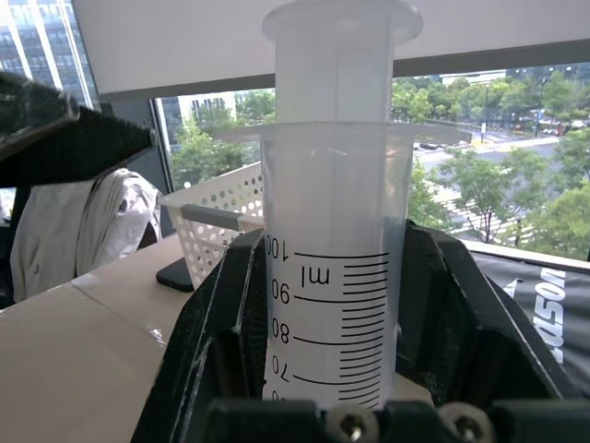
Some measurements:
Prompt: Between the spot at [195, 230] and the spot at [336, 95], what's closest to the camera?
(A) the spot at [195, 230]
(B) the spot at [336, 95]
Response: B

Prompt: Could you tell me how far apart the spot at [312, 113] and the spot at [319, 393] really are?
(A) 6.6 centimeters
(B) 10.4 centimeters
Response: A

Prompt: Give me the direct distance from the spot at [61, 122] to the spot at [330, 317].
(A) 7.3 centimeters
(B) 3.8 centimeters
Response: A

